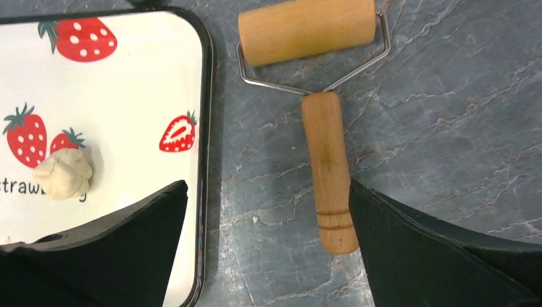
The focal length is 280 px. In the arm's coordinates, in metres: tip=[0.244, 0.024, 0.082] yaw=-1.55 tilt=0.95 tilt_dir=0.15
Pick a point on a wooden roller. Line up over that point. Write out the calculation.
Wooden roller: at (307, 29)
Spot straight below the gripper: (286, 180)
Offset right in the image ≈ 0.021 m
Offset up in the image ≈ 0.105 m
Image right, in the arm's axes = (cos(yaw), sin(yaw)) = (cos(-1.55), sin(-1.55)) = (0.021, -1.000)
Image up, in the arm's axes = (-sin(yaw), cos(yaw)) = (1.000, 0.021)
Move = offset right · image right + offset up · image up = 0.021 · (0.021, -1.000) + 0.105 · (1.000, 0.021) = (0.105, -0.019) m
Goal = tip + move = (0.244, 0.024) + (0.105, -0.019) = (0.349, 0.005) m
Distance to move = √(0.105² + (-0.019)²) = 0.107 m
Lined up to begin with (within 0.02 m)? 0.107 ≥ 0.02, so no
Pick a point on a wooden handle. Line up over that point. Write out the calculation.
Wooden handle: at (328, 166)
Spot straight below the gripper: (286, 180)
Offset right in the image ≈ 0.033 m
Offset up in the image ≈ 0.010 m
Image right, in the arm's axes = (cos(yaw), sin(yaw)) = (cos(-1.55), sin(-1.55)) = (0.021, -1.000)
Image up, in the arm's axes = (-sin(yaw), cos(yaw)) = (1.000, 0.021)
Move = offset right · image right + offset up · image up = 0.033 · (0.021, -1.000) + 0.010 · (1.000, 0.021) = (0.011, -0.033) m
Goal = tip + move = (0.244, 0.024) + (0.011, -0.033) = (0.255, -0.009) m
Distance to move = √(0.011² + (-0.033)²) = 0.035 m
Lined up to begin with (within 0.02 m)? 0.035 ≥ 0.02, so no
